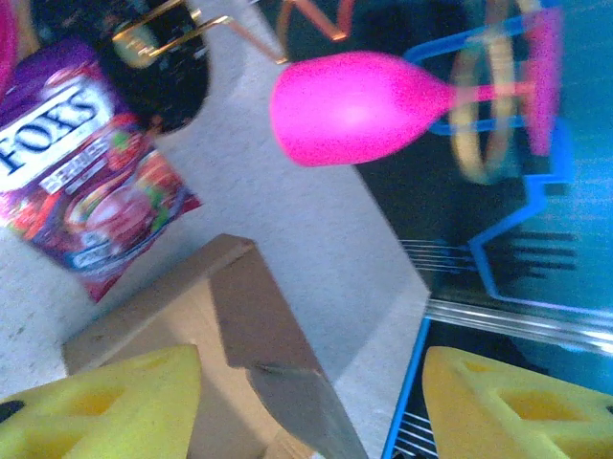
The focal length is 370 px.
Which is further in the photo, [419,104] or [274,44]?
[274,44]

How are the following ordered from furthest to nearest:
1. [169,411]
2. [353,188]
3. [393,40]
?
[353,188] > [393,40] > [169,411]

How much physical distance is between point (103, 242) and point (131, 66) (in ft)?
0.488

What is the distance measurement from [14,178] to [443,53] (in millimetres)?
403

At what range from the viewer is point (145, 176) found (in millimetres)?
304

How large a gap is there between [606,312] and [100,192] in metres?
0.823

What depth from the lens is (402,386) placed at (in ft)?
2.756

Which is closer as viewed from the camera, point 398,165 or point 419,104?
point 419,104

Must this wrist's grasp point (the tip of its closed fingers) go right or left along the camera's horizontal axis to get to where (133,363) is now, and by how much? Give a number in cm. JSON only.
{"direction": "left", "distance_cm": 3.8}

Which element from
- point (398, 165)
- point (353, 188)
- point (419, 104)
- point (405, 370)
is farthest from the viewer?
point (405, 370)

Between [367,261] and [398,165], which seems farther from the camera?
[367,261]

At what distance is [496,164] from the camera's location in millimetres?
494

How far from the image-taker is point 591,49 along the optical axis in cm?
33.9

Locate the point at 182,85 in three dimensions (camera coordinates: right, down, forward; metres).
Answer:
(-0.116, -0.134, 0.347)

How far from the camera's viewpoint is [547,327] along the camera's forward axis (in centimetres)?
76.5

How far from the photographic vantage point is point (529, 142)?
447 mm

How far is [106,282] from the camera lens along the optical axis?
0.987 feet

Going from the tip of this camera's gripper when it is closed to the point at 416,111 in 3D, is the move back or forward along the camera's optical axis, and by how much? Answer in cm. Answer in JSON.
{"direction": "forward", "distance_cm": 14.2}

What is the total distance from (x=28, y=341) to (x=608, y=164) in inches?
23.76

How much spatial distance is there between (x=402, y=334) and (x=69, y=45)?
741 millimetres

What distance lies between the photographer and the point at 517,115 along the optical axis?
42.3cm

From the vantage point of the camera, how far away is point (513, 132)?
442 millimetres

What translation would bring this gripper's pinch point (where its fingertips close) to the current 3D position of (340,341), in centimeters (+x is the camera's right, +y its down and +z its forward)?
(5.4, 15.0, 51.6)

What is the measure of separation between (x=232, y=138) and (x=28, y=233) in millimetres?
222

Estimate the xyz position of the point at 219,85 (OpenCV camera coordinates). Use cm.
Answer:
(-9.4, -15.6, 40.3)

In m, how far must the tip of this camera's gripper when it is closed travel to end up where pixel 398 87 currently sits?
0.194

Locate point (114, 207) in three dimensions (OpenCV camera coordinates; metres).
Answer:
(-0.147, -0.017, 0.284)
